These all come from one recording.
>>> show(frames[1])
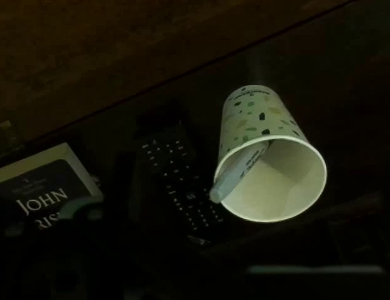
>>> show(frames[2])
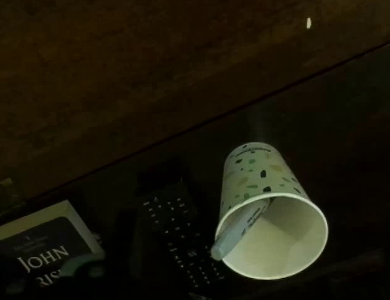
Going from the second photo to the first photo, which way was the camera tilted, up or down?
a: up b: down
b
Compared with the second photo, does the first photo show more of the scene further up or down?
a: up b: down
b
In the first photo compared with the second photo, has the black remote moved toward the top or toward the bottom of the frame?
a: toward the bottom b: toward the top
b
